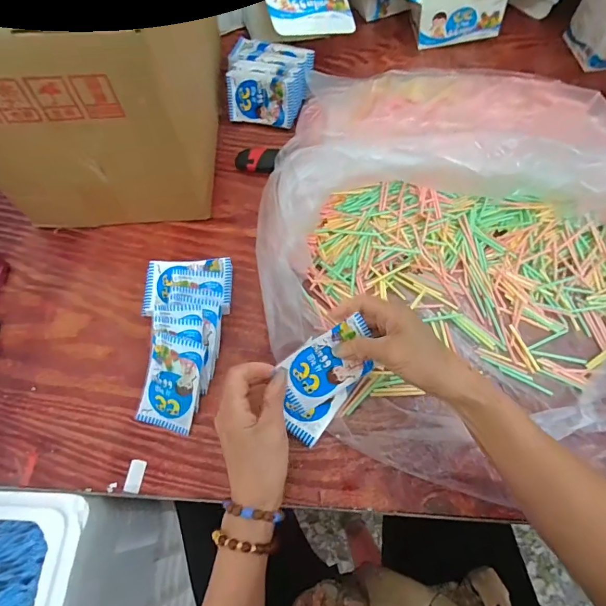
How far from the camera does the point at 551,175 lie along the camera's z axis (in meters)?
0.436

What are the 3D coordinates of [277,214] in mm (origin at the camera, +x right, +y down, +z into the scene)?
(-30, -104, 472)

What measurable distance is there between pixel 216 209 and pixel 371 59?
42.8cm

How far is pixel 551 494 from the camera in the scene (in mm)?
319

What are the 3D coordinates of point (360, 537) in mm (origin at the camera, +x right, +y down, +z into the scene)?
(144, 589, 1002)

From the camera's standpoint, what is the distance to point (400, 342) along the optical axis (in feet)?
1.200

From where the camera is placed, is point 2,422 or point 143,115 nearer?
point 143,115

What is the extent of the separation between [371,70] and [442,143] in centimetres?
40.1

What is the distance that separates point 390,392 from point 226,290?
0.231 metres

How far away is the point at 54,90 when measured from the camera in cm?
38.3

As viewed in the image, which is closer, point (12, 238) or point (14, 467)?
point (14, 467)

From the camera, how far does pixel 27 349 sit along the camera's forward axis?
19.68 inches

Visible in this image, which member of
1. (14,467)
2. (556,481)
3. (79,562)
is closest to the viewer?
(556,481)

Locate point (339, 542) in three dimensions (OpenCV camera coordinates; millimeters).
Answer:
(87, 569, 948)

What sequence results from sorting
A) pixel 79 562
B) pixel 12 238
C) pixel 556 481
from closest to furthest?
pixel 556 481 → pixel 79 562 → pixel 12 238

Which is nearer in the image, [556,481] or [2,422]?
[556,481]

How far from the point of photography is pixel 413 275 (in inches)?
20.64

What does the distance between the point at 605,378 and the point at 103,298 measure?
61.6 cm

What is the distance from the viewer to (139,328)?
0.506 m

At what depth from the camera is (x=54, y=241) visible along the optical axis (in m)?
0.572

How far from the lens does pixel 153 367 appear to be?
1.513ft

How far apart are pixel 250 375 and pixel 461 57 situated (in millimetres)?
726

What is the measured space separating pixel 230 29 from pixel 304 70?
0.796ft
